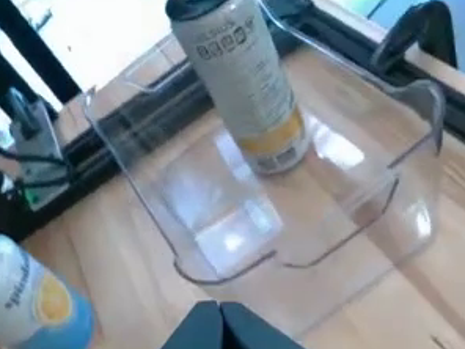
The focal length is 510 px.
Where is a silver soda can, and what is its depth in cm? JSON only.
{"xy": [214, 11], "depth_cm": 31.9}
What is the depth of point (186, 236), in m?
0.437
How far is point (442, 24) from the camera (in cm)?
41.3
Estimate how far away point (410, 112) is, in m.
0.397
